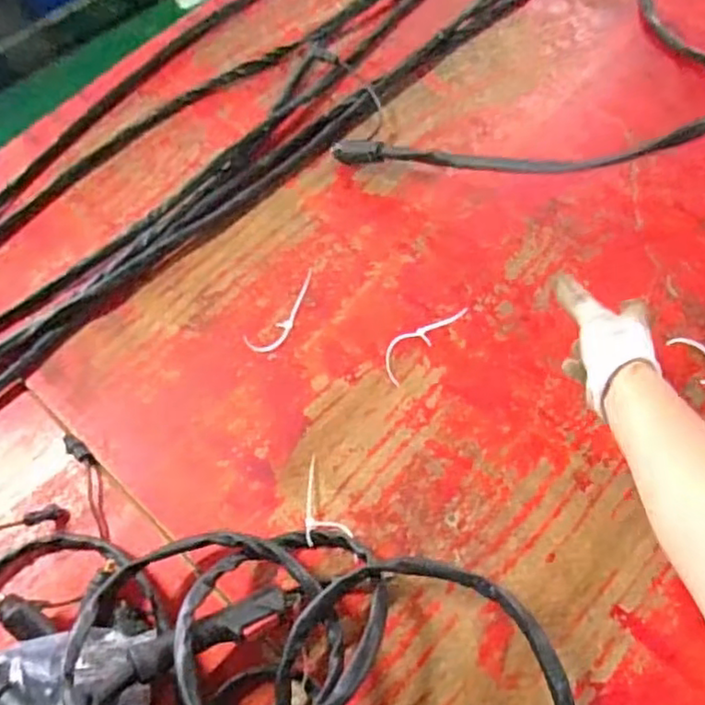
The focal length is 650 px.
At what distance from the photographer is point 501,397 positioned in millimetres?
780

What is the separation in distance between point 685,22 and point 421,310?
676mm

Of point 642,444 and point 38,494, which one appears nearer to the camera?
point 642,444

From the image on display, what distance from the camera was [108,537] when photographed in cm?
75.8

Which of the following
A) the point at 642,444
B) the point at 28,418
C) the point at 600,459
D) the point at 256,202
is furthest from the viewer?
the point at 256,202

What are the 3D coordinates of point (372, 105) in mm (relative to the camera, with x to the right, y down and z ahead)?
(31, -367, 984)

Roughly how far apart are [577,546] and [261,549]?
34.6cm

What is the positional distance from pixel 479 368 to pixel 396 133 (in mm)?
394

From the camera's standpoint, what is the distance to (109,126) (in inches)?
41.22

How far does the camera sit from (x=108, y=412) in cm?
82.9

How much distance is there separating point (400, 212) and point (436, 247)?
7.8 centimetres

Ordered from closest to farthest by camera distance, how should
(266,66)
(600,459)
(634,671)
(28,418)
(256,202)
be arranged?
(634,671)
(600,459)
(28,418)
(256,202)
(266,66)

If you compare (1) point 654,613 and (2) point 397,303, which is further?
(2) point 397,303

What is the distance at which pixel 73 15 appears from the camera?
2.30 m

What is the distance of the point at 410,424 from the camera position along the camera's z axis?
776 mm

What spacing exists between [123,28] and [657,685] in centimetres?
244.3

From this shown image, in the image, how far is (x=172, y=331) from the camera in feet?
2.86

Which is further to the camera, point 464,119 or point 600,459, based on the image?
point 464,119

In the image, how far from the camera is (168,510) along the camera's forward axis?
0.77 m

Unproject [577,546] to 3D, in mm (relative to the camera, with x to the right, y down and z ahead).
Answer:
(249, 215, 697)

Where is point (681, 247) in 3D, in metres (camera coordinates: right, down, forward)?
(0.440, -0.141, 0.846)

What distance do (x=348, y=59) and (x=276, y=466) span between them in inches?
26.01

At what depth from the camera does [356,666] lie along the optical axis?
0.61 metres
